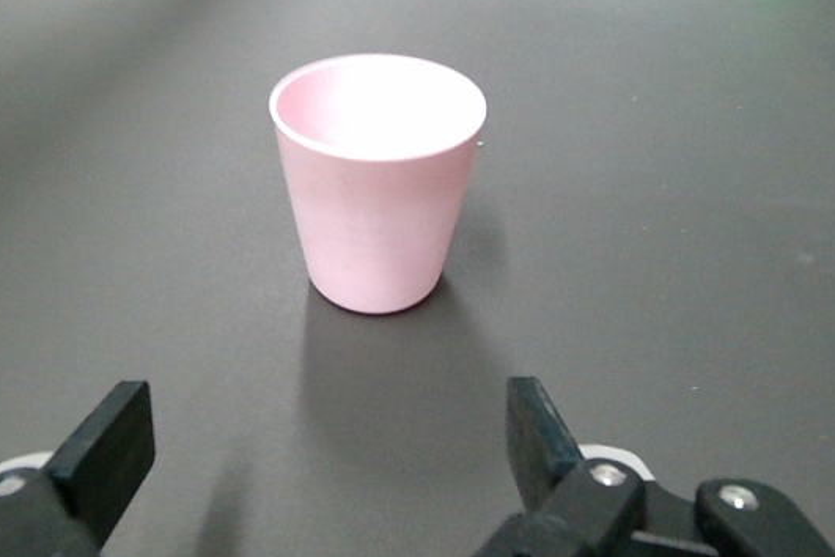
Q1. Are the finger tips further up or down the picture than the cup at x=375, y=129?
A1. Down.

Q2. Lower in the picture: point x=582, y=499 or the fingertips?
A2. Point x=582, y=499.

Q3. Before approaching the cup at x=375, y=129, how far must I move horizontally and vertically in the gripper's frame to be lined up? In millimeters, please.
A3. 12 mm to the right / 79 mm up.

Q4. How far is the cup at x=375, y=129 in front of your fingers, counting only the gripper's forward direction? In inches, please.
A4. 3.7 in.

